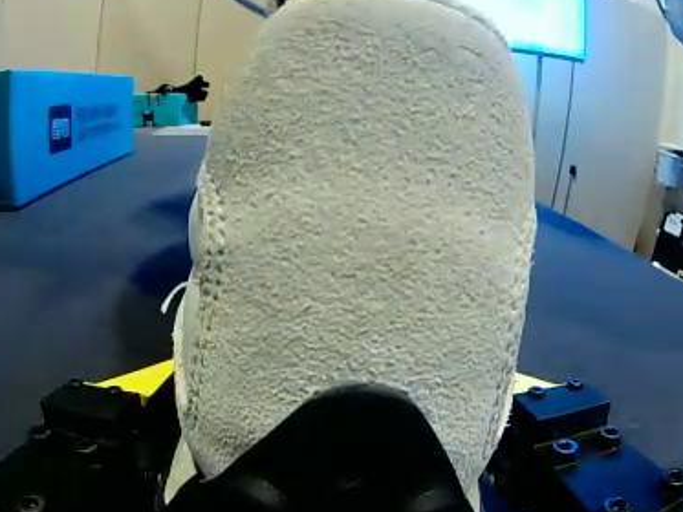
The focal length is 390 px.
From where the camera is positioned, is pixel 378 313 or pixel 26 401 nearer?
pixel 378 313

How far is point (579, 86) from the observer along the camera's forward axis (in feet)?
6.336

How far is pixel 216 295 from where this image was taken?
0.233ft

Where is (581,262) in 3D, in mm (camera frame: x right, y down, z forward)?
(217, 11, 303)

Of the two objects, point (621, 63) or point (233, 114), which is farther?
point (621, 63)

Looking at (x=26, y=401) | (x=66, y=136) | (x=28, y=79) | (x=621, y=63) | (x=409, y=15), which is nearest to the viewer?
(x=409, y=15)

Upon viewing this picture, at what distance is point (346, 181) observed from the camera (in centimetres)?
6.9

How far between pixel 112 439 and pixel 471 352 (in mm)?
78

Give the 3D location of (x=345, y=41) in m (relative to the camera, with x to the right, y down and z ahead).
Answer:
(0.001, -0.041, 0.066)

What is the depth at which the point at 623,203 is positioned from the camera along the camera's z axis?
2184mm

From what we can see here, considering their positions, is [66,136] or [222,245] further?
[66,136]

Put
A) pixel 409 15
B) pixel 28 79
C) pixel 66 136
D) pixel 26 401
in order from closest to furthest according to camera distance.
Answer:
pixel 409 15 → pixel 26 401 → pixel 28 79 → pixel 66 136

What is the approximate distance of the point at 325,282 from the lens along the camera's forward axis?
70 millimetres

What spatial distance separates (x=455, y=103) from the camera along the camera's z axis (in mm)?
69

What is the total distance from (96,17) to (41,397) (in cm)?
298.7

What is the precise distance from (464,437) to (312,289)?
45 mm

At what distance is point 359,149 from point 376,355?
0.125ft

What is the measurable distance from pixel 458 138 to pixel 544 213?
453 mm

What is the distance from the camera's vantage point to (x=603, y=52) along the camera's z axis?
1.824 m

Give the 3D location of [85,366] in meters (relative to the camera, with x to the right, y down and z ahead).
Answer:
(-0.108, 0.050, 0.135)

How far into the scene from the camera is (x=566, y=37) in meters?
1.187

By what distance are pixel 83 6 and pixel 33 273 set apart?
2826mm

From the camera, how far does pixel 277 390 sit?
0.069m
